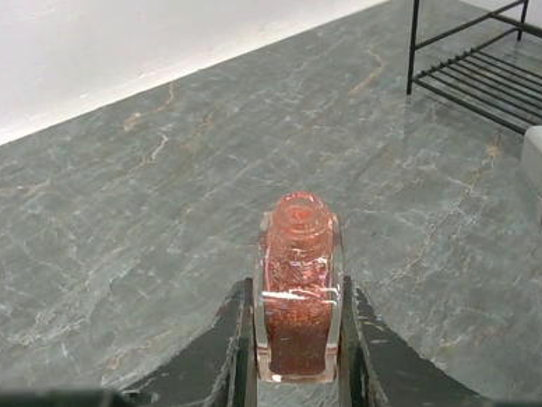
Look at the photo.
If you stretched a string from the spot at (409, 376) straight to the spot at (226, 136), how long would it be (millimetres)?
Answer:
approx. 473 millimetres
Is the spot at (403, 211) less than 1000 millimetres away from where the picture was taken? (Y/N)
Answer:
Y
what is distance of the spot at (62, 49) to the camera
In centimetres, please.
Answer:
approx. 58.7 centimetres
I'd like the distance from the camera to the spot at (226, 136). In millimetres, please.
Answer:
approx. 540 millimetres
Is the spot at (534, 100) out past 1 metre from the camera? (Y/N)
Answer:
N
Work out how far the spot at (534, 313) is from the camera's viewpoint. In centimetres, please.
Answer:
approx. 34.2 centimetres
